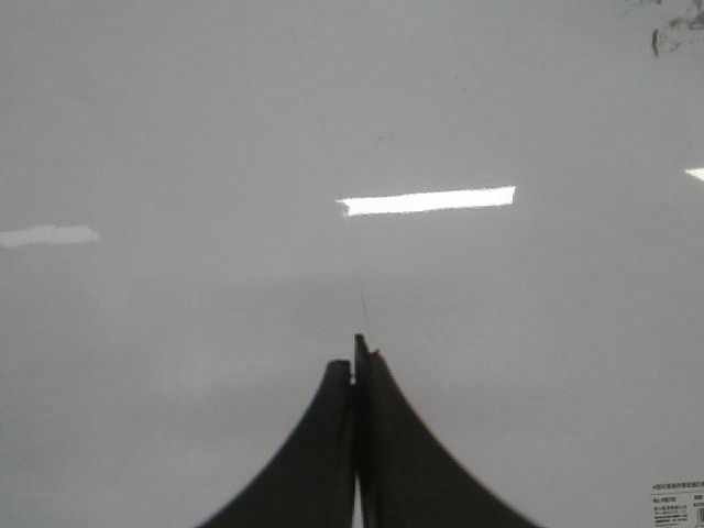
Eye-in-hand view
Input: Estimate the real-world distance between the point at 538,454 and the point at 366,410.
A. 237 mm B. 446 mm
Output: A.
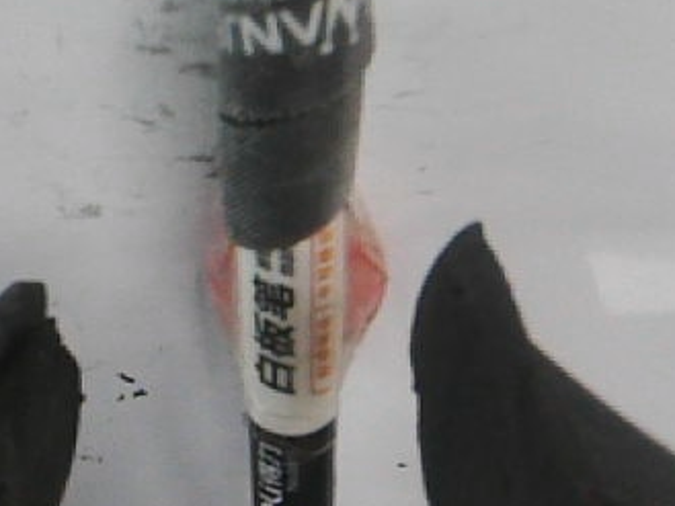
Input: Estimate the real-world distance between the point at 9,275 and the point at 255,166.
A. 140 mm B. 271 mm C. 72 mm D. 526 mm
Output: C.
